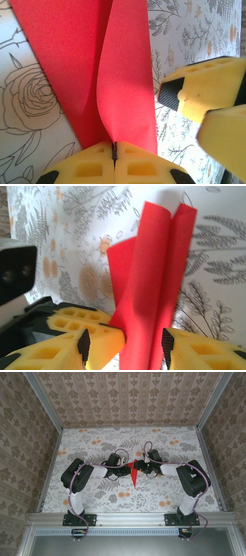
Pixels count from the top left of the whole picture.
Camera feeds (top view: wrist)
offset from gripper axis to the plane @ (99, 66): left 7 mm, then up 42 mm
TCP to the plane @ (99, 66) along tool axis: 14 mm
